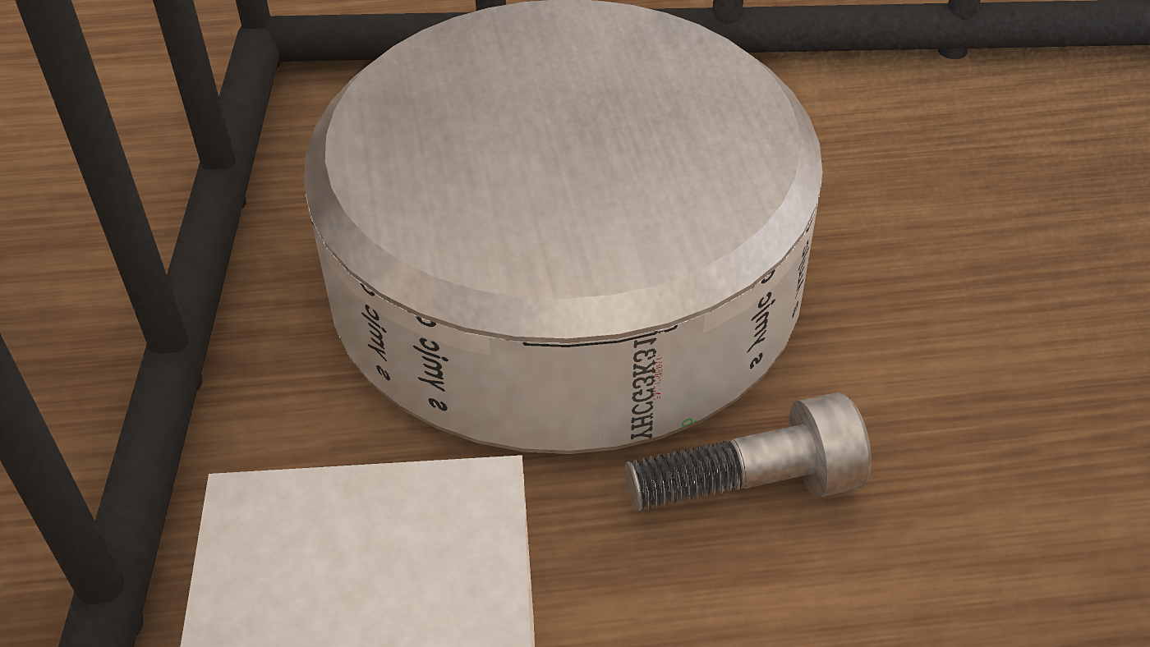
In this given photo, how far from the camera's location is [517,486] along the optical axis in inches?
6.05

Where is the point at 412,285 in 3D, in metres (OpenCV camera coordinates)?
(-0.024, -0.006, 0.185)

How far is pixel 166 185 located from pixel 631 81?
0.099 m

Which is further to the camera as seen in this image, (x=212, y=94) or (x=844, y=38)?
(x=844, y=38)

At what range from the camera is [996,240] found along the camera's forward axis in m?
0.238

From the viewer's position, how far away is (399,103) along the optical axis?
21.2 cm

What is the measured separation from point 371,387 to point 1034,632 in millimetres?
111

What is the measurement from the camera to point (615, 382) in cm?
18.8

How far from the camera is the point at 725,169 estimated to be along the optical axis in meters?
0.199

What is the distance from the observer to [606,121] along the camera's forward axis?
208 millimetres

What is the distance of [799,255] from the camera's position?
19.8 cm

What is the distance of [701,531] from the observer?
19.5 cm

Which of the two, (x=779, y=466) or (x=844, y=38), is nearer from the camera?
(x=779, y=466)

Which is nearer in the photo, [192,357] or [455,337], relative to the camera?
[455,337]

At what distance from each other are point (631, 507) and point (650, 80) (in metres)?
0.072

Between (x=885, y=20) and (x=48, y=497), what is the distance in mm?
194

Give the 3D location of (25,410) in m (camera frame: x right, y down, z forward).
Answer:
(-0.064, 0.010, 0.147)
